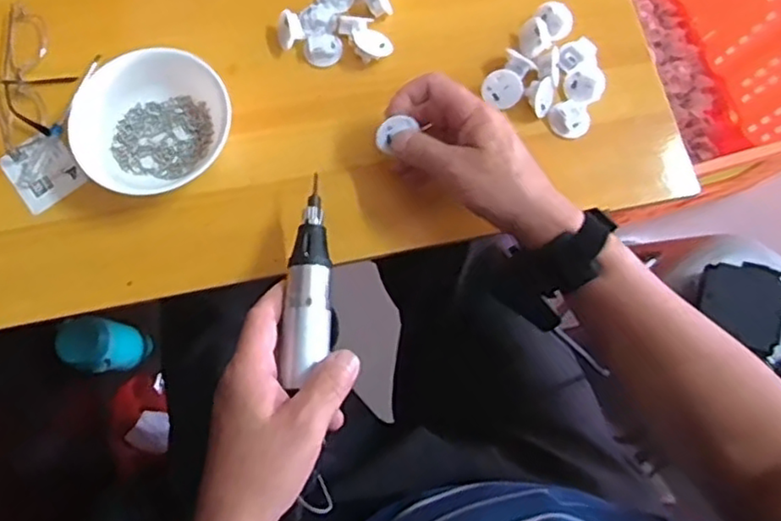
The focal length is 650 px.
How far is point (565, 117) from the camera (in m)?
0.53
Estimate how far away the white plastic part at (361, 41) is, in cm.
54.9
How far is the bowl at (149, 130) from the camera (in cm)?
50.6
